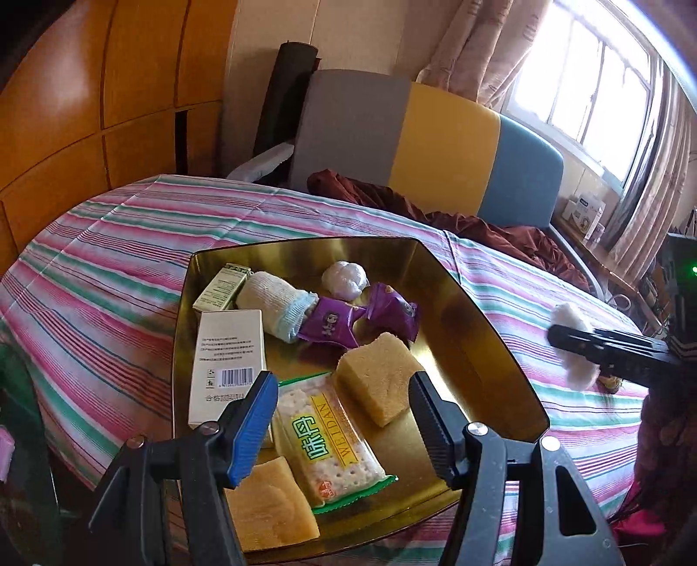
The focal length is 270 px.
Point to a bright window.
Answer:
(579, 79)

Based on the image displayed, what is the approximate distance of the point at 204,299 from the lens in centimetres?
22.7

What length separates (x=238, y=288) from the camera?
24.8 cm

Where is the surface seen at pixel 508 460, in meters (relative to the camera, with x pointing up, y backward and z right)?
(-0.049, -0.061, 0.051)

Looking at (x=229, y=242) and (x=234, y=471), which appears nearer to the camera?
(x=234, y=471)

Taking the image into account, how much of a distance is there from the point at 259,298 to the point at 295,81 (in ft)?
3.402

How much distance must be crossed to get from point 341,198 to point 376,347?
15.99 inches

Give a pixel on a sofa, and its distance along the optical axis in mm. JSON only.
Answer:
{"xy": [440, 143], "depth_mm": 797}

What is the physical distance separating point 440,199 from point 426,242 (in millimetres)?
595

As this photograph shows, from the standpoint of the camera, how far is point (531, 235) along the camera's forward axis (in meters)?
0.615

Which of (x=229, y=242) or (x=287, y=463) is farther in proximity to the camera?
(x=229, y=242)

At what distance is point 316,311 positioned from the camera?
24.4 centimetres

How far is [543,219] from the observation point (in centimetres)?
86.7

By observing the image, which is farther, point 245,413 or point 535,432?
point 535,432

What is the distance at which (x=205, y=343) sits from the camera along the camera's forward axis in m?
0.170

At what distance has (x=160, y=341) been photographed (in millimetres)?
218

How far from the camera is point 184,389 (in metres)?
0.154

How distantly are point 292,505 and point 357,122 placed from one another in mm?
1028

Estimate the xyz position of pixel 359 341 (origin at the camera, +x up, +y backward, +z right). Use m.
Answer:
(-0.037, -0.264, 0.016)
